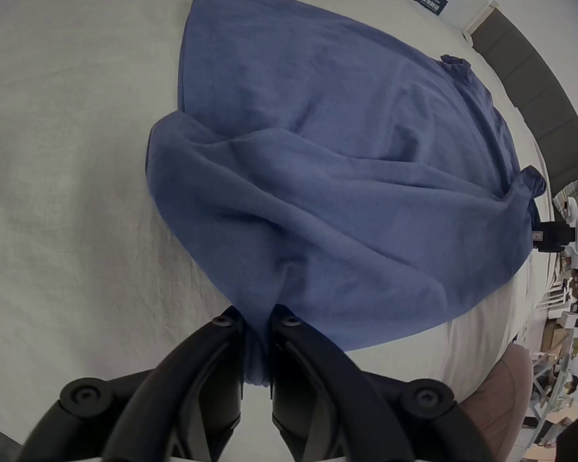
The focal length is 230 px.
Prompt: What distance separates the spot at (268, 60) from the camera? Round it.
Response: approx. 0.14 m

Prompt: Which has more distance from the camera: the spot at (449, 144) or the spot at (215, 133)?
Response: the spot at (449, 144)

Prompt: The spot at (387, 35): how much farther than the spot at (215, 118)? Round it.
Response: approx. 0.07 m

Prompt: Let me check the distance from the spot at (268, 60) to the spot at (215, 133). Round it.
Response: approx. 0.08 m

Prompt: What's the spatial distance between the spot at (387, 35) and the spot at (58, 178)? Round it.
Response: approx. 0.36 m

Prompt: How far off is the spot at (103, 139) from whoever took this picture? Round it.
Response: approx. 0.10 m

